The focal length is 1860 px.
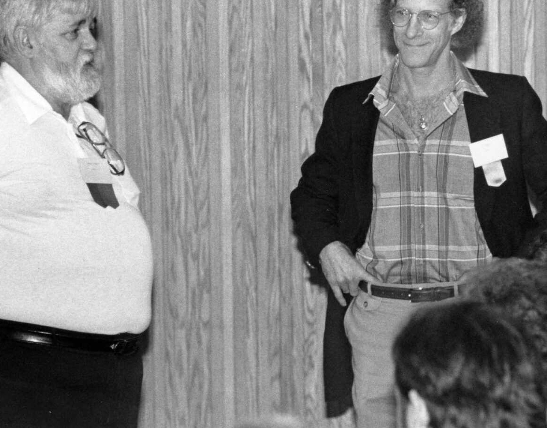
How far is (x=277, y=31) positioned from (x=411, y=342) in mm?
4172

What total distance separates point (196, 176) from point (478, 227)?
1791mm

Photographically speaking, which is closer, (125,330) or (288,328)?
(125,330)

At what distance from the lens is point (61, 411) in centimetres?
528

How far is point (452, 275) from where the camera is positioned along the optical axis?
594 cm

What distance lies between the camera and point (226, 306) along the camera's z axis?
24.7 ft

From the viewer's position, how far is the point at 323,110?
6.59m

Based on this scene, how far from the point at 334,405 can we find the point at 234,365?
3.65 feet

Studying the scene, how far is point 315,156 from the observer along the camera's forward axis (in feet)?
21.5

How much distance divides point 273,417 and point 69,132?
3185 millimetres

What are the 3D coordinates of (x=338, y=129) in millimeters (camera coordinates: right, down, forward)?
(222, -290, 6386)

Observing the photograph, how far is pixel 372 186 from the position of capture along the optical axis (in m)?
6.15

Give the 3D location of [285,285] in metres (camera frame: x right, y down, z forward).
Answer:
(0.05, 0.29, 7.39)

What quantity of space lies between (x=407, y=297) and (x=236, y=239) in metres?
1.65

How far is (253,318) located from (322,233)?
1.35 metres

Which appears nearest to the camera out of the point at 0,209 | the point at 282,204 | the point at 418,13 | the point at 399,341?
the point at 399,341

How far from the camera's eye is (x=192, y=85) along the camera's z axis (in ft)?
24.5

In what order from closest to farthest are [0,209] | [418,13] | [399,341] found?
[399,341] < [0,209] < [418,13]

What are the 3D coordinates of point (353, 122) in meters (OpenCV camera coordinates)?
(0.27, -0.31, 6.30)

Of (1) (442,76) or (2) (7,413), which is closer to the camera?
(2) (7,413)

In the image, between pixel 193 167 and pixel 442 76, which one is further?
pixel 193 167

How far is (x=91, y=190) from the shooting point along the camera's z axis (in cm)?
539

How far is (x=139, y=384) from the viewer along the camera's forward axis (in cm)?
576
